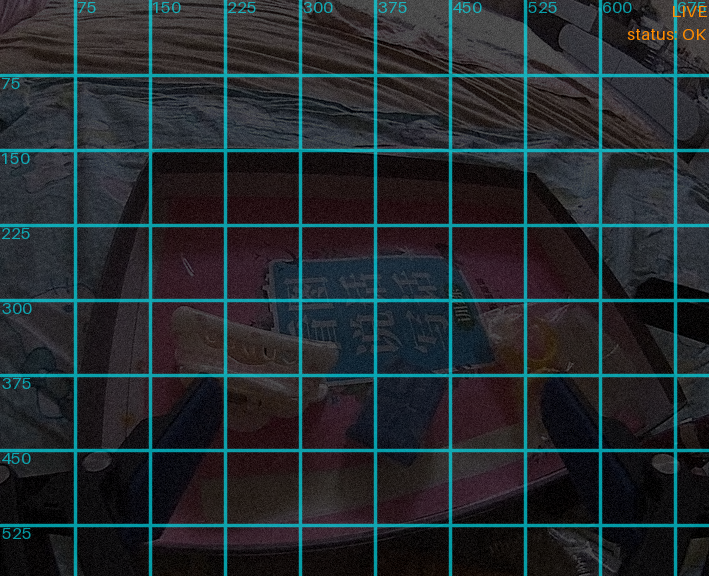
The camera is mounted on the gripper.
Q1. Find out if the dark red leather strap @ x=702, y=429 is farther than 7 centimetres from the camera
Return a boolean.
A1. true

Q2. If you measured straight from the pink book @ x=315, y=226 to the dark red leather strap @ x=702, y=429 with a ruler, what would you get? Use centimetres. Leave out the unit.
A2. 24

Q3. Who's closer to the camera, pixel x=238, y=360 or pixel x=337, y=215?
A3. pixel x=238, y=360

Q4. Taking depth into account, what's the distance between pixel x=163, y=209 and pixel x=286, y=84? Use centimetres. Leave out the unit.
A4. 27

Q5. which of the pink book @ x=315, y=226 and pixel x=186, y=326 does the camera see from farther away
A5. pink book @ x=315, y=226

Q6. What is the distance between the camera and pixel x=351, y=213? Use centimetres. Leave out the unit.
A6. 28

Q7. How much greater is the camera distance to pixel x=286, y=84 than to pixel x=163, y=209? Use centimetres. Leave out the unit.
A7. 19

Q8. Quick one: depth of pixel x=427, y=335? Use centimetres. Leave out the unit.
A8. 22

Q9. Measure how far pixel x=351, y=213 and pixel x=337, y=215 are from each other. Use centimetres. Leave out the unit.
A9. 1

